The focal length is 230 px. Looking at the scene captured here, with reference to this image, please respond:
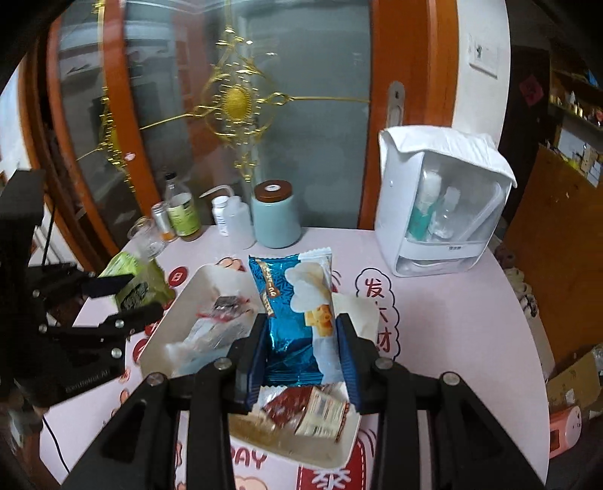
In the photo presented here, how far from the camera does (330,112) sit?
0.419 m

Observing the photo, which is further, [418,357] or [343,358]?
[418,357]

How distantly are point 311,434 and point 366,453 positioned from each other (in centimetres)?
9.6

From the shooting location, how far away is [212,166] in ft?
1.742

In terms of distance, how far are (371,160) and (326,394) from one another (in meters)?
0.470

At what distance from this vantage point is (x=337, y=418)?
25.6 cm

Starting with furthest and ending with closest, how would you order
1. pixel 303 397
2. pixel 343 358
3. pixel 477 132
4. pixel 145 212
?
pixel 145 212 → pixel 477 132 → pixel 303 397 → pixel 343 358

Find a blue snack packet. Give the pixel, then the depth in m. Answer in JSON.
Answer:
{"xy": [294, 305], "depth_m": 0.111}

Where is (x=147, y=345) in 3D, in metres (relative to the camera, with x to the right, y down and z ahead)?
(-0.230, 0.129, 0.270)

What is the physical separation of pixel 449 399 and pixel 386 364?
27mm

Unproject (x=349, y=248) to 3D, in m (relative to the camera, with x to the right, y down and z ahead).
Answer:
(0.111, -0.027, 0.531)

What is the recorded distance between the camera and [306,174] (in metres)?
0.535

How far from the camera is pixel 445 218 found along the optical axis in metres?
0.364

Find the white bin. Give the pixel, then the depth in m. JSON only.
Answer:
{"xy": [166, 324], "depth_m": 0.308}

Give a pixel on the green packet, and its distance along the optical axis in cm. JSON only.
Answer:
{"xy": [140, 287], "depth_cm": 15.4}

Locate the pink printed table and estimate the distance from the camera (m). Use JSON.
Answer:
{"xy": [452, 339], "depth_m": 0.345}

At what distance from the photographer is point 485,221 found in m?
0.350

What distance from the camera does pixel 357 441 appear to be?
0.246 m

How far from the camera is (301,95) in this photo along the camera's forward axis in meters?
0.397

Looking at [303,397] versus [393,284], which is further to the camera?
[393,284]

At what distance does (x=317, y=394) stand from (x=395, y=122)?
52.3 cm
